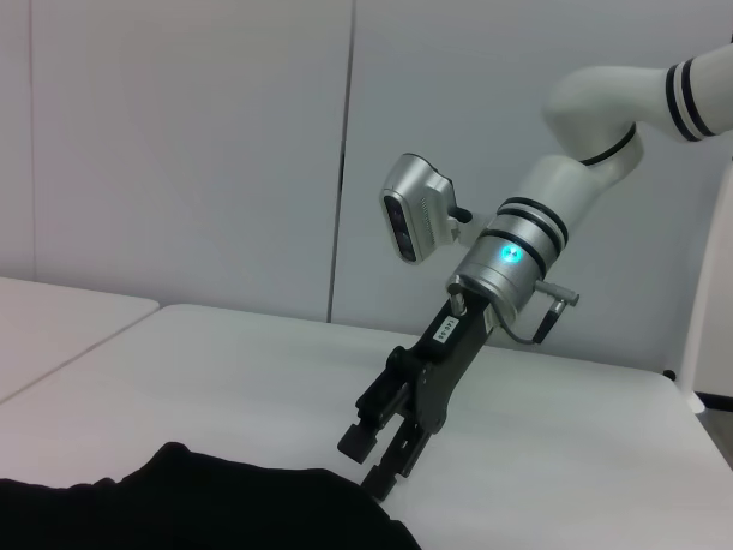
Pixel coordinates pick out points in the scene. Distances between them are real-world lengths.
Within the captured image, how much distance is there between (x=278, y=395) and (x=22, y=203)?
45.0 cm

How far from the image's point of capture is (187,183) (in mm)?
836

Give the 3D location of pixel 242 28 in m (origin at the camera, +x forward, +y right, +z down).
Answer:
(0.786, -0.132, -0.264)

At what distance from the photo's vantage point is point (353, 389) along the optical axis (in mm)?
662

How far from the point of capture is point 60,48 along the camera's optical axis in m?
0.821

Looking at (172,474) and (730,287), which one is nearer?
(172,474)

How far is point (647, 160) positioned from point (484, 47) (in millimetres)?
202

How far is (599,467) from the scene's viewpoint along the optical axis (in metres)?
0.562

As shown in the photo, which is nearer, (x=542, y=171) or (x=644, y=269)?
(x=542, y=171)

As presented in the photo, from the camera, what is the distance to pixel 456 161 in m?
0.785

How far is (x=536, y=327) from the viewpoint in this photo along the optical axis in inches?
31.87

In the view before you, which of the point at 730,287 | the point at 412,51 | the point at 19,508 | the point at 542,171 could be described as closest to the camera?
the point at 19,508

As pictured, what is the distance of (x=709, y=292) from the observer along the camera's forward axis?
2.293m

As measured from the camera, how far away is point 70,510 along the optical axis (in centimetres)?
42.8

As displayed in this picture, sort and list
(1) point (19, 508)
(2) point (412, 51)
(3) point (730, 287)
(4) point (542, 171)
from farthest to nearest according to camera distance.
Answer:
(3) point (730, 287) > (2) point (412, 51) > (4) point (542, 171) > (1) point (19, 508)

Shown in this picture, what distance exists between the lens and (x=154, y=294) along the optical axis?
87.5 centimetres

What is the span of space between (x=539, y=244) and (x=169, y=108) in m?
0.492

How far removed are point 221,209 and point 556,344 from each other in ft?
1.333

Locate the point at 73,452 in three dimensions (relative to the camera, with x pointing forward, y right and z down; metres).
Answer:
(0.511, -0.204, 0.124)

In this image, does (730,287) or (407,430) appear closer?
(407,430)

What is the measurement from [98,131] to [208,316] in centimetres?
24.6

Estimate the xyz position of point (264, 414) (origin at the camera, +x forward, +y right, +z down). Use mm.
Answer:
(596, -83, 114)

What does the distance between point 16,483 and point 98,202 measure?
46.9cm
